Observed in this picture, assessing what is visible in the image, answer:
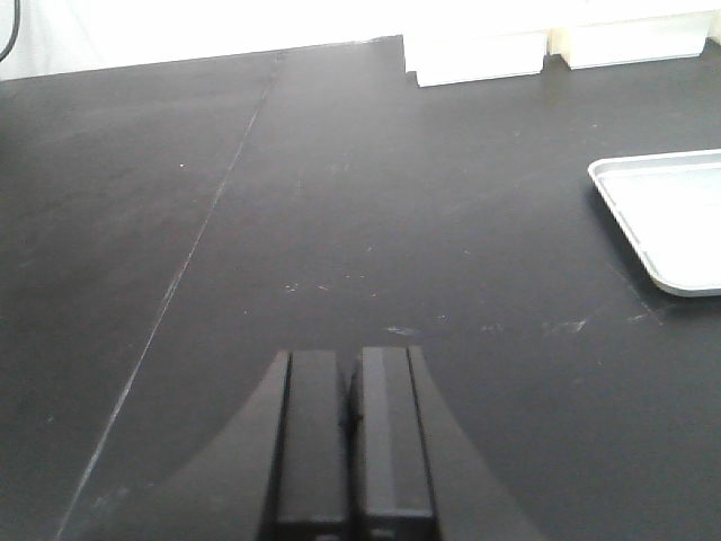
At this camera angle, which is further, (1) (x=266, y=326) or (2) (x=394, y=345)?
(1) (x=266, y=326)

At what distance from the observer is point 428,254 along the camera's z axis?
1.182 feet

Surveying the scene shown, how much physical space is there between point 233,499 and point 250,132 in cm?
52.4

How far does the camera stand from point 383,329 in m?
0.310

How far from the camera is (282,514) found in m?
0.073

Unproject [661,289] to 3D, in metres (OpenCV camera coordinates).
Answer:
(0.170, 0.022, 0.305)

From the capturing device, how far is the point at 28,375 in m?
0.313

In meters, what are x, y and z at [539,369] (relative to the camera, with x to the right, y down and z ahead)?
(0.094, 0.060, 0.275)

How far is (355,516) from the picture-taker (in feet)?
0.240

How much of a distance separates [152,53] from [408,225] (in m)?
0.592

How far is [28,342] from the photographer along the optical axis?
337 mm

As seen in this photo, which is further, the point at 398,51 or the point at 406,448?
the point at 398,51

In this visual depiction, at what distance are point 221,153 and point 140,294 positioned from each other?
205 mm

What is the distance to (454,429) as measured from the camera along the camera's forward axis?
86 mm

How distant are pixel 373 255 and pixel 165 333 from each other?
0.139 m

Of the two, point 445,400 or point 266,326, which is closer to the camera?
point 445,400

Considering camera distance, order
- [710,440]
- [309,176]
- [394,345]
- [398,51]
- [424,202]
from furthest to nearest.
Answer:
[398,51] → [309,176] → [424,202] → [394,345] → [710,440]

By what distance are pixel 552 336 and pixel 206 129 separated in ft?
1.399

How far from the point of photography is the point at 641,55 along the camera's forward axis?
0.569 meters

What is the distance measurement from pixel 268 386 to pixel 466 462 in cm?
3.7

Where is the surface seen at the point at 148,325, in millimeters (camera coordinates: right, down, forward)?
(-123, 47, 338)

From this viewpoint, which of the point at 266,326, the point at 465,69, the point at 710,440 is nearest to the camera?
the point at 710,440

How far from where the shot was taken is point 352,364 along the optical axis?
11.49 inches
